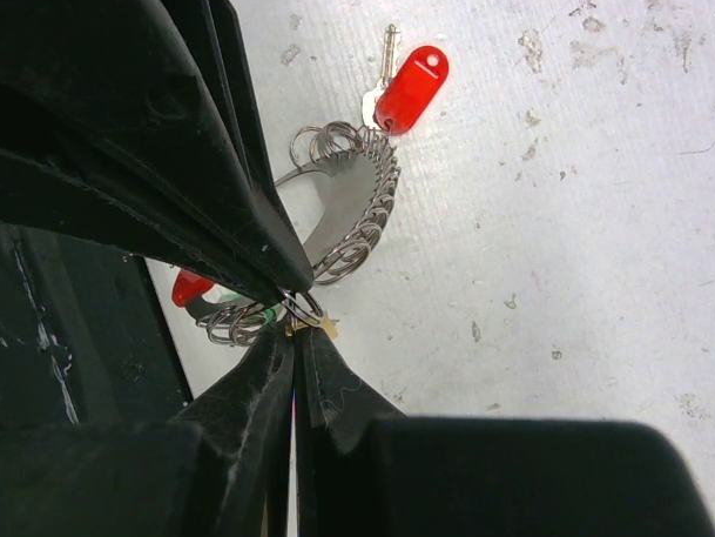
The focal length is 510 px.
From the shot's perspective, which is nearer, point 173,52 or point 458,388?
point 173,52

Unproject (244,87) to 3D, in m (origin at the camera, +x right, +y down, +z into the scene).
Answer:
(-0.029, -0.047, 0.130)

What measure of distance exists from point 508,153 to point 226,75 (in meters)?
0.192

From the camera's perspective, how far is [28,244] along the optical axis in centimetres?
25.8

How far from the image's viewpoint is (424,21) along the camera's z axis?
0.868 ft

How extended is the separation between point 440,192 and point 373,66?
0.240 feet

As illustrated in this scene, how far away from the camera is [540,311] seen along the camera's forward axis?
28.1cm

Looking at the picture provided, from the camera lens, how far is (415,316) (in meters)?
0.276

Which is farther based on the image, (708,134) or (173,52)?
(708,134)

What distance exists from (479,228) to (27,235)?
9.53 inches

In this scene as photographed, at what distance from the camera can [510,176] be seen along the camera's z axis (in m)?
0.274

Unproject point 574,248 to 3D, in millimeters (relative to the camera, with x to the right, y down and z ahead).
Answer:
(113, -10, 279)

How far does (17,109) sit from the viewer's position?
0.069 meters

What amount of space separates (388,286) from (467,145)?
8.4 cm

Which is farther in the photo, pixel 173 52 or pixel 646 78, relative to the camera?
pixel 646 78

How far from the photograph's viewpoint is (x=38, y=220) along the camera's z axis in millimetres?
82

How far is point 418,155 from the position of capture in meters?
0.270

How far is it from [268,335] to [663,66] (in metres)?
0.260

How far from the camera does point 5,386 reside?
263 millimetres

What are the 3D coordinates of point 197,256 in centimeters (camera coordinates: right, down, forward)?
(-3.5, -0.3, 10.9)

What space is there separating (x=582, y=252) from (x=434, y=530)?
10.80 inches
